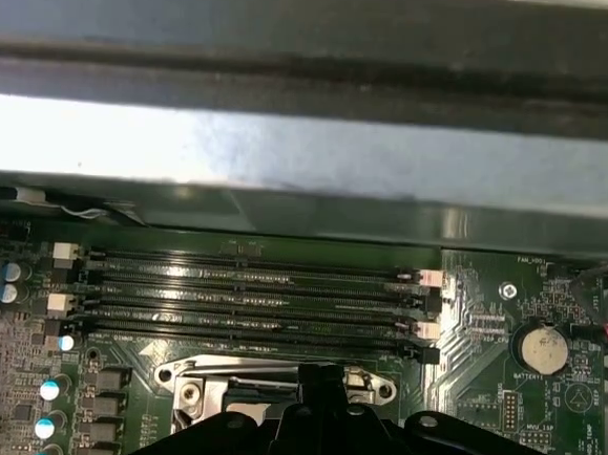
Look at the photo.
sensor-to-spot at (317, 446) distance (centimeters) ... 9.4
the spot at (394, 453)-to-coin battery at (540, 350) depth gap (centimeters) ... 8.7
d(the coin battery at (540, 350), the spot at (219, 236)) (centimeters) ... 14.5
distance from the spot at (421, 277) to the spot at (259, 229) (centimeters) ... 7.0
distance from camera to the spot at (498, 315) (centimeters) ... 18.5
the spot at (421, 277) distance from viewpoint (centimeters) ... 17.1
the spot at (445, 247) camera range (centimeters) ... 18.6
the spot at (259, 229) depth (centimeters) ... 18.0
